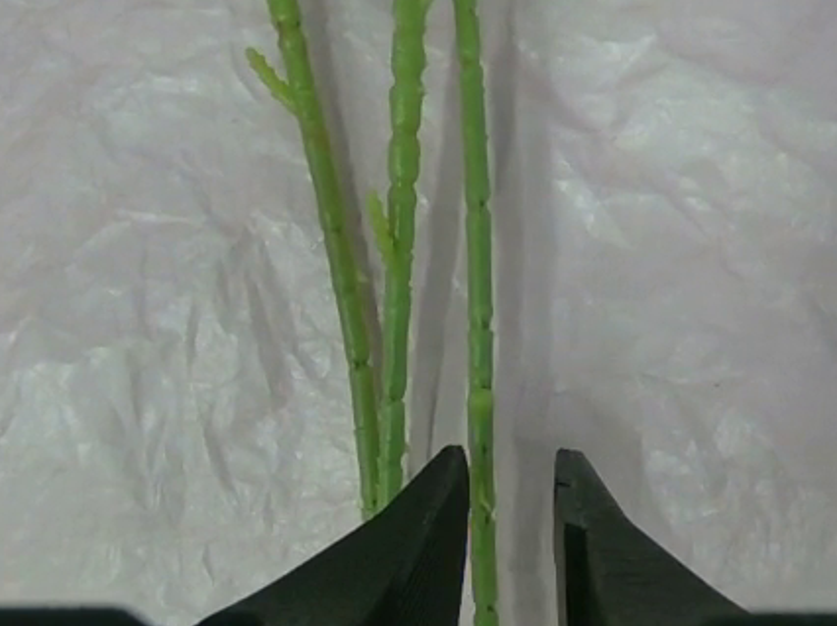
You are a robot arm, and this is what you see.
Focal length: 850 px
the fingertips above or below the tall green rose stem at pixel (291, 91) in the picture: below
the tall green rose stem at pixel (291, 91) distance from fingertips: 8.6 cm
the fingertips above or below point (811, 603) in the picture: above
